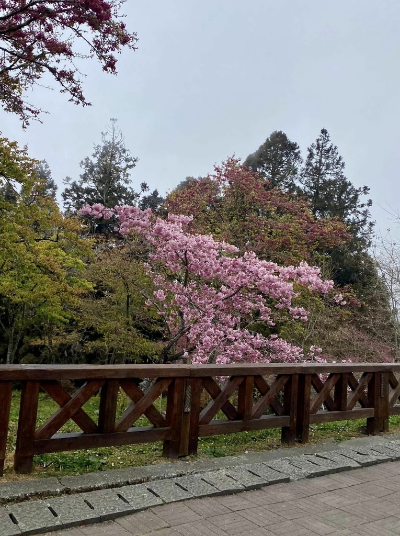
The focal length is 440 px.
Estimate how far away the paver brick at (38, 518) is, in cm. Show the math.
Edges: (6, 507), (62, 526)
Actual size: about 38.0 cm
Apparent size = sqrt((62 - 6)^2 + (526 - 507)^2) = 59 px
Depth = focal length * actual size / apparent size = 440 * 38.0 / 59 = 283.4 cm
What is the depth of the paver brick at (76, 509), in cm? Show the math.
Edges: (46, 501), (99, 520)
Actual size: about 38.2 cm
Apparent size = sqrt((99 - 46)^2 + (520 - 501)^2) = 56 px
Depth = focal length * actual size / apparent size = 440 * 38.2 / 56 = 300.1 cm
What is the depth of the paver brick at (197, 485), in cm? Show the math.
Edges: (174, 479), (219, 493)
Actual size: about 39.1 cm
Apparent size = sqrt((219 - 174)^2 + (493 - 479)^2) = 47 px
Depth = focal length * actual size / apparent size = 440 * 39.1 / 47 = 366.0 cm
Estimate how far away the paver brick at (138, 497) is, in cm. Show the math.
Edges: (114, 489), (162, 503)
Actual size: about 38.1 cm
Apparent size = sqrt((162 - 114)^2 + (503 - 489)^2) = 50 px
Depth = focal length * actual size / apparent size = 440 * 38.1 / 50 = 335.3 cm
